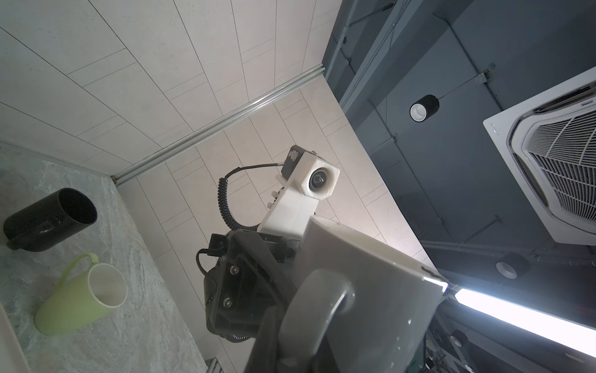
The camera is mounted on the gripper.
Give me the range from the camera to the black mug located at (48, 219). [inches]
14.7
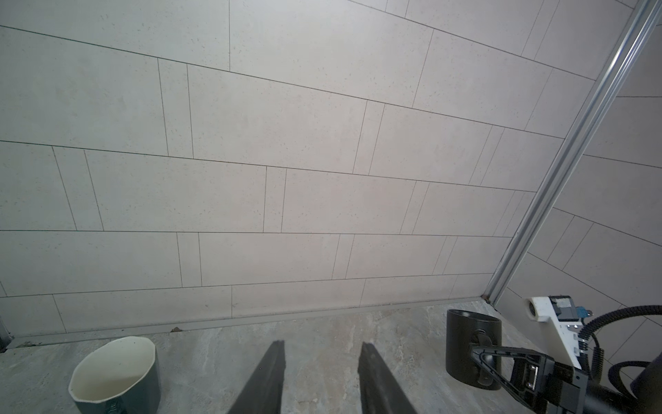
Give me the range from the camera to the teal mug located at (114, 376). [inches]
12.9
